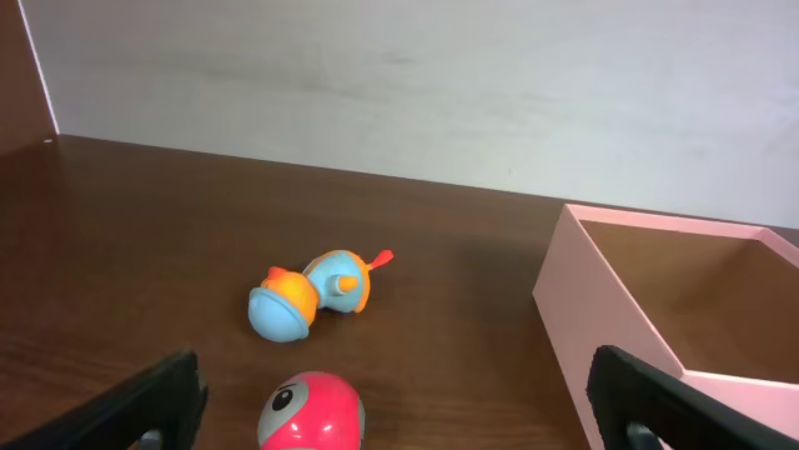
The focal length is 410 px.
To center on the blue-and-orange toy, the arm must translate left.
Looking down the gripper's axis, the fingertips are behind the blue-and-orange toy by 20.3 centimeters.
